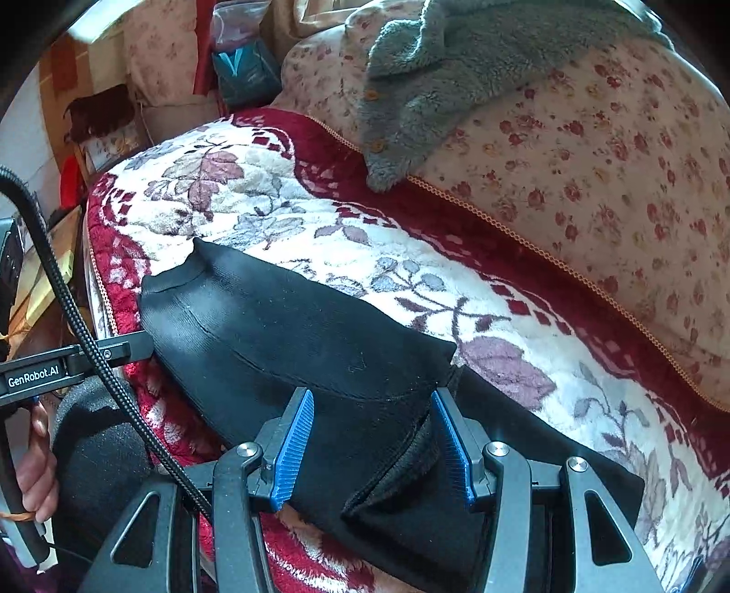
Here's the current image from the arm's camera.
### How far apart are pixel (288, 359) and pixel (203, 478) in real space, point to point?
0.13 meters

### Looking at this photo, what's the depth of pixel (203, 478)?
0.06 meters

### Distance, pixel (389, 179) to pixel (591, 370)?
0.39 meters

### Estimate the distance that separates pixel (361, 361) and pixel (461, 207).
0.32 meters

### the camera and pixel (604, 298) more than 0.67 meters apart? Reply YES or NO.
NO

